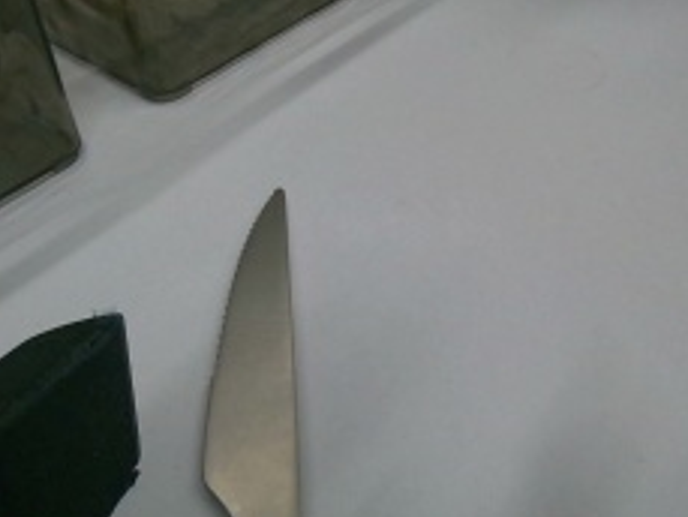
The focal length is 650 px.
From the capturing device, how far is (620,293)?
185 mm

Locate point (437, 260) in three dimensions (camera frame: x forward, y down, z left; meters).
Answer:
(0.193, 0.001, -0.028)

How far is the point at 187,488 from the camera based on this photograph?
146 mm

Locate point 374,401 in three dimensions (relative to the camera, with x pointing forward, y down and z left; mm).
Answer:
(161, 36, -8)

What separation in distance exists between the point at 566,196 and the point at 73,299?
15.3 centimetres

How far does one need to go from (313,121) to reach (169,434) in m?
0.125

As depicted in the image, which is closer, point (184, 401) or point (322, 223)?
point (184, 401)

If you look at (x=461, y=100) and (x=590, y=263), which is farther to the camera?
(x=461, y=100)

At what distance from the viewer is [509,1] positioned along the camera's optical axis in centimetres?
30.0

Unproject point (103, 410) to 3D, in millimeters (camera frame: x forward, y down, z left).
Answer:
(82, 19, 30)

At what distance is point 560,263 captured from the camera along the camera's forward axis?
193 mm

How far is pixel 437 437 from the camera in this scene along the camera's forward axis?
15.4cm

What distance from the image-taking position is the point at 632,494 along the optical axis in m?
0.144

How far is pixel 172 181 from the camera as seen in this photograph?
214mm

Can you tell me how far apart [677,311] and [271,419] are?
0.390 ft

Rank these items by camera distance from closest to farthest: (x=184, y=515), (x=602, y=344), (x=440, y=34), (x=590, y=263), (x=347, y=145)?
(x=184, y=515)
(x=602, y=344)
(x=590, y=263)
(x=347, y=145)
(x=440, y=34)

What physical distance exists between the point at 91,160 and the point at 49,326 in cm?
6.6

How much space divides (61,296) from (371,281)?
84mm

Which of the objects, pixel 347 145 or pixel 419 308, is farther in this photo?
pixel 347 145

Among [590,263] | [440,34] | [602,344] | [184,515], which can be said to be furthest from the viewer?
[440,34]

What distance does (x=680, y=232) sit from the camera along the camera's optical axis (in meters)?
0.203

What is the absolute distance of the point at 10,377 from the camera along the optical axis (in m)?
0.075

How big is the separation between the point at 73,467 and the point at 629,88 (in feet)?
0.818
